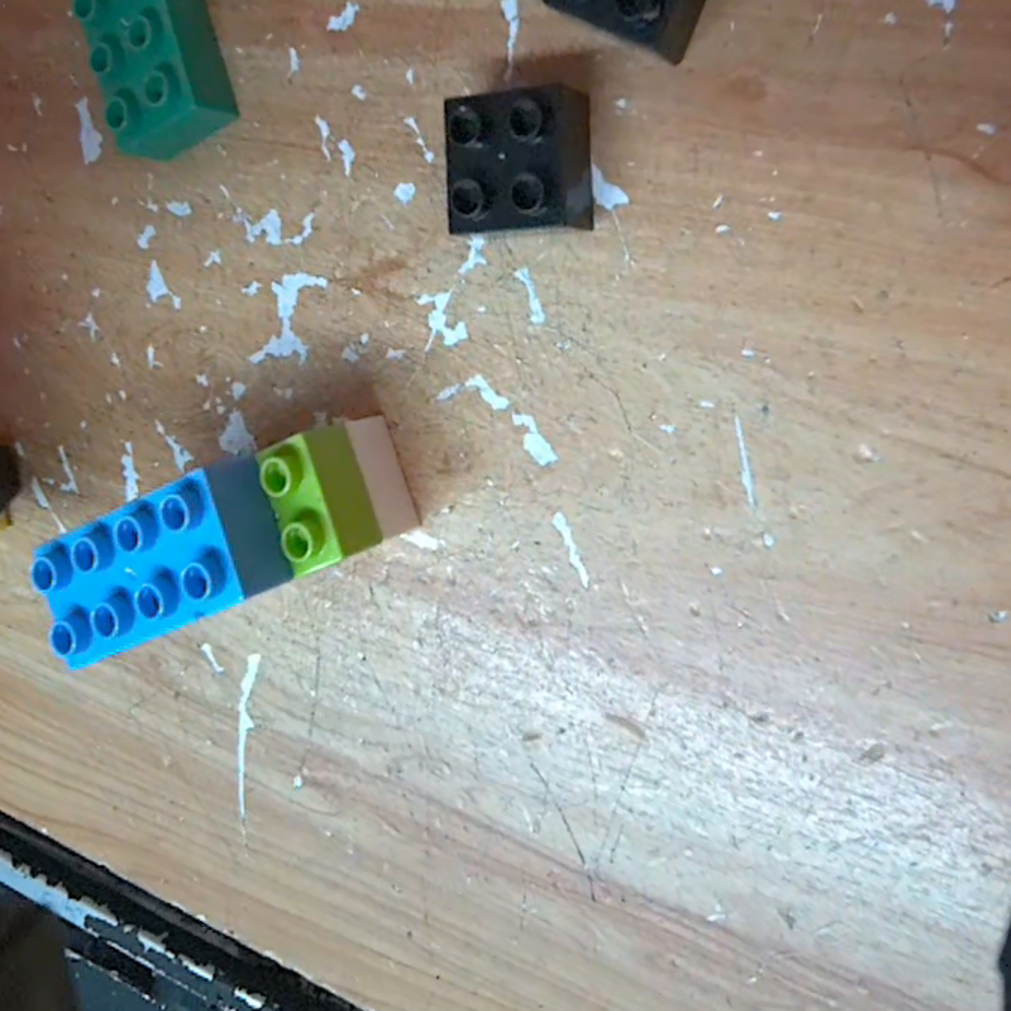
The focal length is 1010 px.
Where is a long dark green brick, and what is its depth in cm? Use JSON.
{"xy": [149, 29], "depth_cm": 28.5}
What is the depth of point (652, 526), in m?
0.257
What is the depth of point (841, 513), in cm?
23.7
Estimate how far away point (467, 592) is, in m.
0.280
